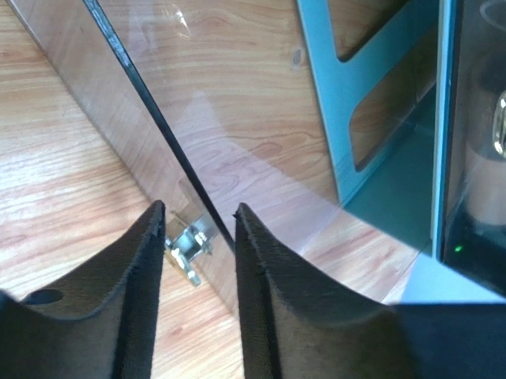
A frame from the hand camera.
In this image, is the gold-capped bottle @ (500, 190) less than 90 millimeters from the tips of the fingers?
no
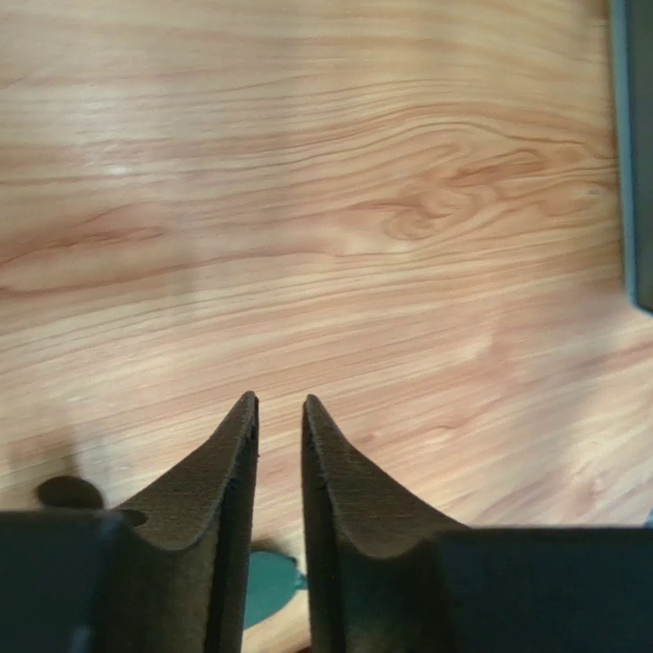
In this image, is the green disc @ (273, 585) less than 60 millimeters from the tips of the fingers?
no
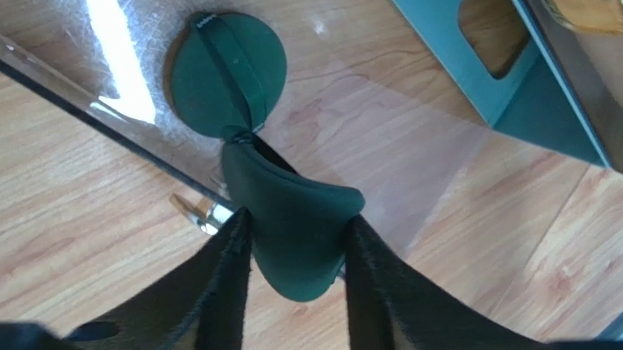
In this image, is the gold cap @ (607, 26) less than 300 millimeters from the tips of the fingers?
yes
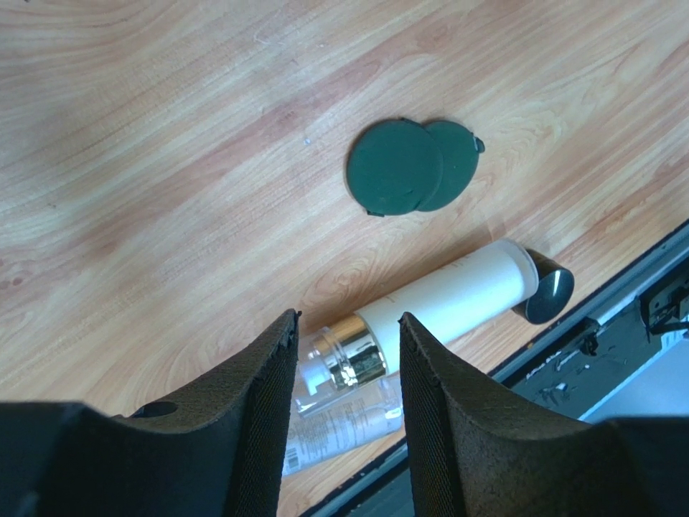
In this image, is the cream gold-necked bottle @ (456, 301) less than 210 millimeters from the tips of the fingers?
yes
